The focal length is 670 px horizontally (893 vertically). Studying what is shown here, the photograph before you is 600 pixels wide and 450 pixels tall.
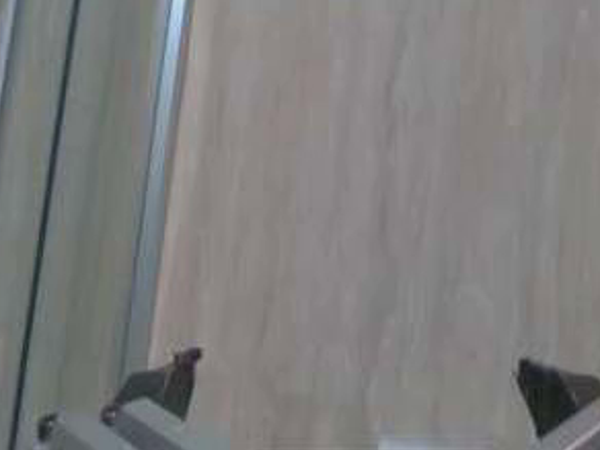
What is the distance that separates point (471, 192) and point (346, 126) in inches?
8.42

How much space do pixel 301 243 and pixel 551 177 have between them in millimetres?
408

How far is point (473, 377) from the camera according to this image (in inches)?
39.81

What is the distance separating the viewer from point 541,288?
1.026m

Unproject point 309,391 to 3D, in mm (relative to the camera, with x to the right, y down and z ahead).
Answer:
(12, 187, 1012)

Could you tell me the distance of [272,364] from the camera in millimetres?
1017

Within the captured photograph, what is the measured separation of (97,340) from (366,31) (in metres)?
0.542

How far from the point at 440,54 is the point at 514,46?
12.4 cm

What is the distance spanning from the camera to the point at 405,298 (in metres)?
1.029

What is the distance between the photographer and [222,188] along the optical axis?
105.3 centimetres

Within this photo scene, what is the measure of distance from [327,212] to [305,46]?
20.8 centimetres

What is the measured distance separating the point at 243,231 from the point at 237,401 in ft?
0.630

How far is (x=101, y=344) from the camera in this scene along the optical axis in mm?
947

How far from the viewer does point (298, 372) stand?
101.4 centimetres

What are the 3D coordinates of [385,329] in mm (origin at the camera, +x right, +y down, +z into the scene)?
(128, 120, 1023)

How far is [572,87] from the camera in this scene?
41.89 inches

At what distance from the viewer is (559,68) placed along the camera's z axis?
106.7 centimetres

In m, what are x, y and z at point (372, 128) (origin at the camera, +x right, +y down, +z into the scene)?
(0.114, -0.115, 1.061)
